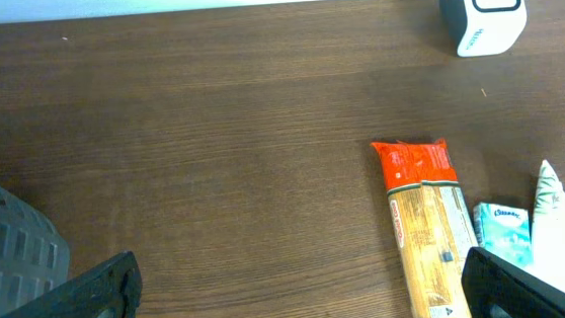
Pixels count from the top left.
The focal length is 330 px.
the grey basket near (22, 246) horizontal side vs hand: left
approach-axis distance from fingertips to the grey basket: 12.1 centimeters
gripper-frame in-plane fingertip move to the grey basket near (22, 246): left 21.5 centimeters and down 10.3 centimeters
